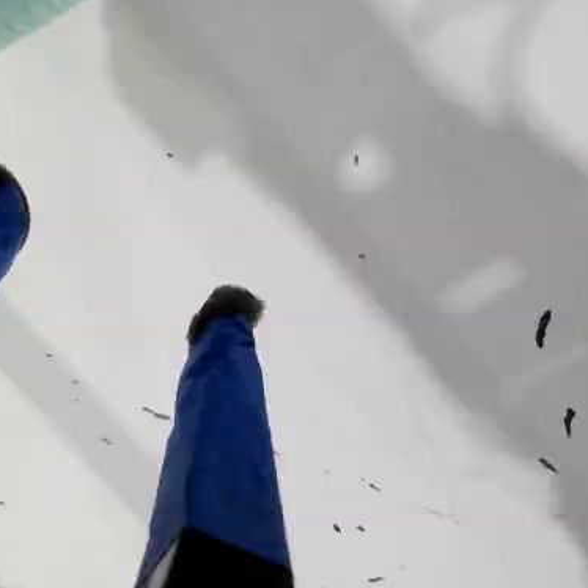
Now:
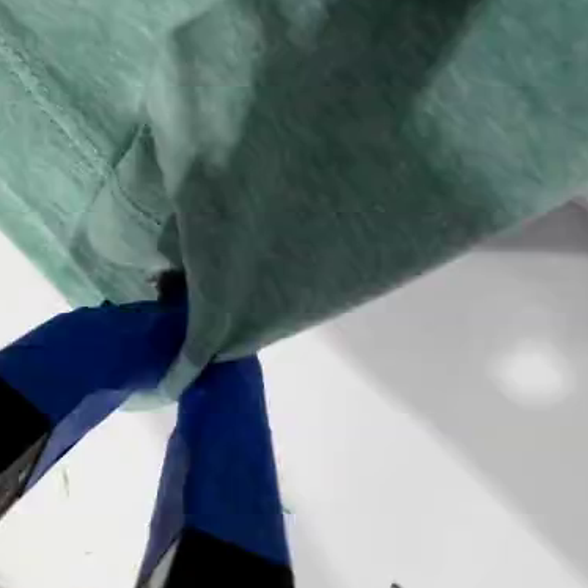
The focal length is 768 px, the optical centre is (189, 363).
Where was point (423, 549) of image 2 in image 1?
[136, 356]
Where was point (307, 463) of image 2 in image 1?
[52, 322]
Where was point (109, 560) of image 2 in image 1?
out of view
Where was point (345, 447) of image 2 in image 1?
[67, 301]
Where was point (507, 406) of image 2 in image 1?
[129, 237]
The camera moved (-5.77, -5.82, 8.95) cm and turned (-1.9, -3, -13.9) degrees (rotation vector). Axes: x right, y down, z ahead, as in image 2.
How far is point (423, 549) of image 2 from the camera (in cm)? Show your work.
Match in image 1: (136, 356)
Lens distortion: small
With the camera's turn undone = (136, 356) rotated by (1.9, 3, 13.9) degrees = (182, 323)
Disparity in x = 182 - 423 = -241 px
Pixels from centre = 182 - 189 = -7 px
Depth = (focal length * move right - pixels from centre * move ahead) / disparity = (768 * (-5.77) - (-7) * 8.95) / (-241) = (-4431.36 - (-62.65)) / (-241) = -4368.71 / (-241) = 18.1 cm
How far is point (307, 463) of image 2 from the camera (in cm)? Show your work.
Match in image 1: (52, 322)
Lens distortion: small
With the camera's turn undone = (52, 322) rotated by (1.9, 3, 13.9) degrees = (109, 270)
Disparity in x = 109 - 307 = -198 px
Pixels from centre = 109 - 189 = -80 px
Depth = (focal length * move right - pixels from centre * move ahead) / disparity = (768 * (-5.77) - (-80) * 8.95) / (-198) = (-4431.36 - (-716)) / (-198) = -3715.36 / (-198) = 18.8 cm
